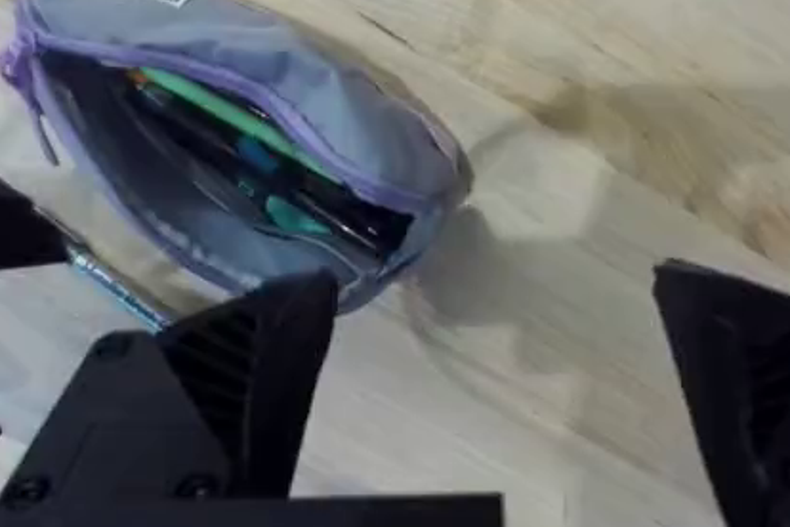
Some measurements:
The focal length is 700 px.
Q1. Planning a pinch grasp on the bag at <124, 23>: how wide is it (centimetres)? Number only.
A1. 11

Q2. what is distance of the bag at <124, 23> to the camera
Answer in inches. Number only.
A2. 12

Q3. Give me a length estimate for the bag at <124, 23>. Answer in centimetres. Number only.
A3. 20

